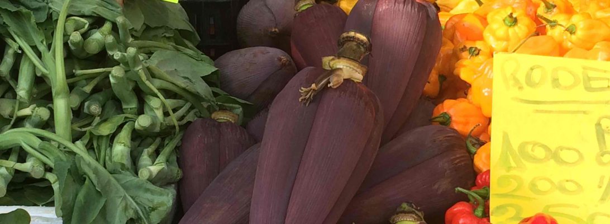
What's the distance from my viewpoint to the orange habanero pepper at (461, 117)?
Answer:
30.6 inches.
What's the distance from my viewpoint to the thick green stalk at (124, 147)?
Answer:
26.8 inches.
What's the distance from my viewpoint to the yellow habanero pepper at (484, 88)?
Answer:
29.8 inches.
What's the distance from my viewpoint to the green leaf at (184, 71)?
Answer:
29.9 inches.
